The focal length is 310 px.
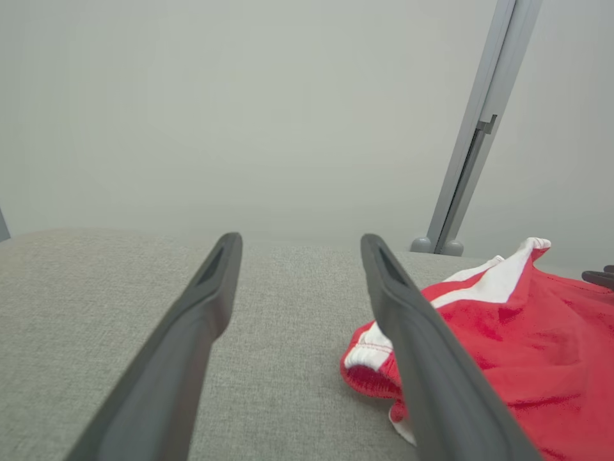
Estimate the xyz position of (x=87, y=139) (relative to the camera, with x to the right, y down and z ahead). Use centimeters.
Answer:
(-43.5, -18.0, 61.2)

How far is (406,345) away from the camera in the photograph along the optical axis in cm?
7.2

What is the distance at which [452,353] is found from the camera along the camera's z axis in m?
0.065

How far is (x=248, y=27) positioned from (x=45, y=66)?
0.385 meters

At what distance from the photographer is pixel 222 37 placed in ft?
1.686

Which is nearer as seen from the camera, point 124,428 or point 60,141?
point 124,428

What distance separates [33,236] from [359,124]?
511 millimetres

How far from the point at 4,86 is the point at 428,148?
818 millimetres

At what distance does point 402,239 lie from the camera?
2.237 feet

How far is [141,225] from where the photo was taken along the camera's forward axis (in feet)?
2.283

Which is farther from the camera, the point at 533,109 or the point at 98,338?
the point at 533,109

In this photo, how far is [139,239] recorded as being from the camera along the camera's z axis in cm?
36.1

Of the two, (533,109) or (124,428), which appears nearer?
(124,428)

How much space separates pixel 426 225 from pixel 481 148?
181 mm

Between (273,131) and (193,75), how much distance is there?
168 millimetres

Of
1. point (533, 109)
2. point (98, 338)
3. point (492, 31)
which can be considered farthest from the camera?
point (533, 109)

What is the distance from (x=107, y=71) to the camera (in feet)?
1.797

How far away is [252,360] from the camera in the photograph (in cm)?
21.5

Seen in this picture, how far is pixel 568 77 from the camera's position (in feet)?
1.682

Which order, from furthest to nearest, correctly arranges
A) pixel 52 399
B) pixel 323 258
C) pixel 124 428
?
pixel 323 258, pixel 52 399, pixel 124 428

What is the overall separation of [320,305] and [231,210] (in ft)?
1.472

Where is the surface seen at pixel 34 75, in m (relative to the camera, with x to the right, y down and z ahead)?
(-0.506, -0.288, 0.557)

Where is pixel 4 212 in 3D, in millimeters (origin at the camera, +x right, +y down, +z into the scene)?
(-701, -42, 706)
